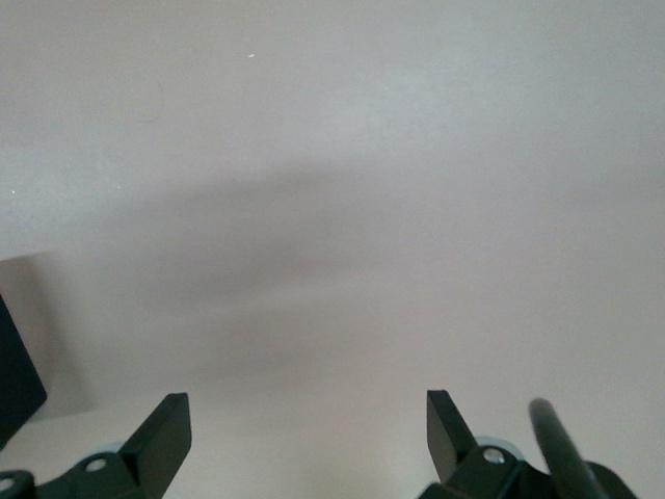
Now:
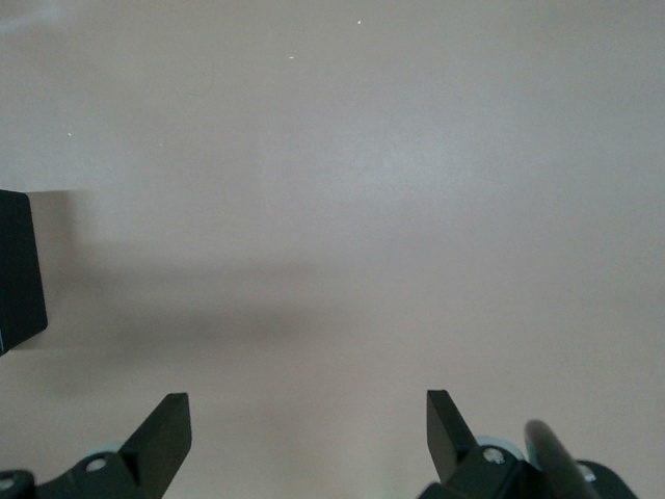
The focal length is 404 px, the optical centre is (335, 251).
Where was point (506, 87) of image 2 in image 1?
[524, 49]
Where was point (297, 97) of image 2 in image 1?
[267, 104]
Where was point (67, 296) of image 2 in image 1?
[59, 365]
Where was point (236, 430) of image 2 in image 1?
[267, 471]
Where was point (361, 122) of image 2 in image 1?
[348, 123]
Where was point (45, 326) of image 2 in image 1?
[45, 399]
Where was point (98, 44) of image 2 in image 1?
[14, 78]
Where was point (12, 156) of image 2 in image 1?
out of view
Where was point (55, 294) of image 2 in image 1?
[47, 365]
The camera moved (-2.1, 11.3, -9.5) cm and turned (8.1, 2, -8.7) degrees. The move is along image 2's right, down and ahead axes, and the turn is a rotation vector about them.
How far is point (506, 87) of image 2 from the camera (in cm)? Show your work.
Match in image 1: (524, 49)
Lens distortion: small
With the camera's turn undone = (524, 49) rotated by (-8.1, -2, 8.7) degrees = (520, 146)
Parallax in y = 146 - 87 = 59 px
Pixels from centre = 146 - 251 = -105 px
Depth = (focal length * move down - pixels from centre * move ahead) / parallax = (404 * 11.3 - (-105) * (-9.5)) / 59 = (4565.2 - 997.5) / 59 = 3567.7 / 59 = 60.5 cm
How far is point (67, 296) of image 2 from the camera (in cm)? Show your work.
Match in image 1: (59, 365)
Lens distortion: small
With the camera's turn undone = (59, 365) rotated by (-8.1, -2, 8.7) degrees = (5, 385)
Parallax in y = 385 - 296 = 89 px
Pixels from centre = 385 - 251 = 134 px
Depth = (focal length * move down - pixels from centre * move ahead) / parallax = (404 * 11.3 - 134 * (-9.5)) / 89 = (4565.2 - (-1273)) / 89 = 5838.2 / 89 = 65.6 cm
